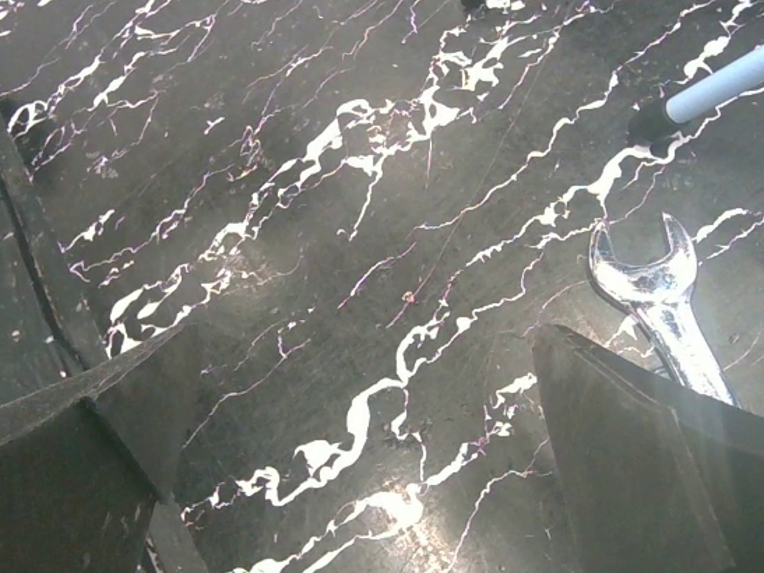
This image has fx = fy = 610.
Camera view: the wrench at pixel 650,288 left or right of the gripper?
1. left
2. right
2.
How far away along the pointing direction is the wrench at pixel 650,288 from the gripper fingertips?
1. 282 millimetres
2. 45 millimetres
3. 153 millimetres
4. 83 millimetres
4.
